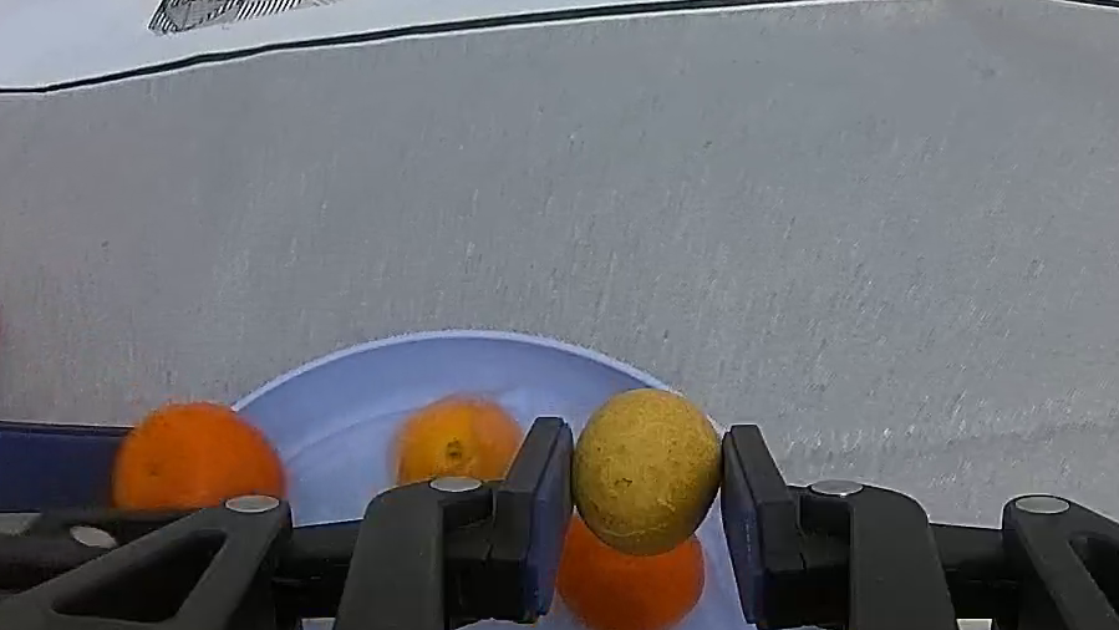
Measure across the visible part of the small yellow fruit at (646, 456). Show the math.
Actual size ≈ 2.5 cm
Edges: (646, 389), (646, 554)
Size in the image = 554 − 389 = 165 px
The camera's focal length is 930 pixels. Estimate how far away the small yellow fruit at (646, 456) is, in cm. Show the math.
Depth = focal length × actual size / size in the image = 930 × 2.5 / 165 = 14.1 cm
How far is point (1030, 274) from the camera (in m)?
0.289
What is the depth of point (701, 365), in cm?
28.0
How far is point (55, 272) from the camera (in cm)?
32.0
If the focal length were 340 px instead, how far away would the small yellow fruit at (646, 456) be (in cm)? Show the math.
Depth = focal length × actual size / size in the image = 340 × 2.5 / 165 = 5.2 cm
